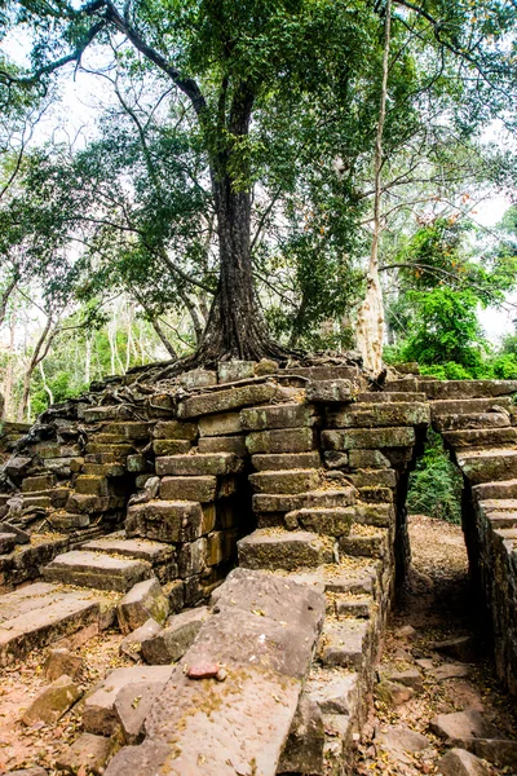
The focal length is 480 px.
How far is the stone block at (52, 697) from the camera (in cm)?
255.5
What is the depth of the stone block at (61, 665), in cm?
295.1
